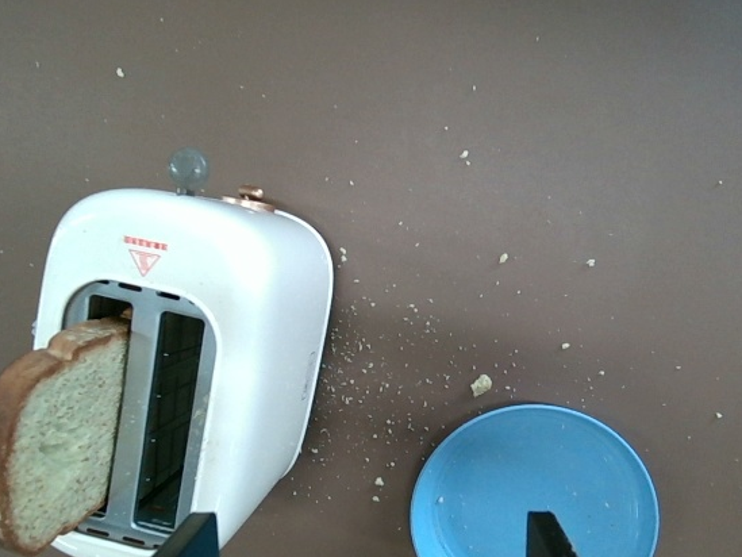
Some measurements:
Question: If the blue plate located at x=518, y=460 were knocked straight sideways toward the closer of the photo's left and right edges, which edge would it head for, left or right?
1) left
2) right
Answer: 2)

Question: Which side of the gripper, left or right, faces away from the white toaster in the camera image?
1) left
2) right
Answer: 2)

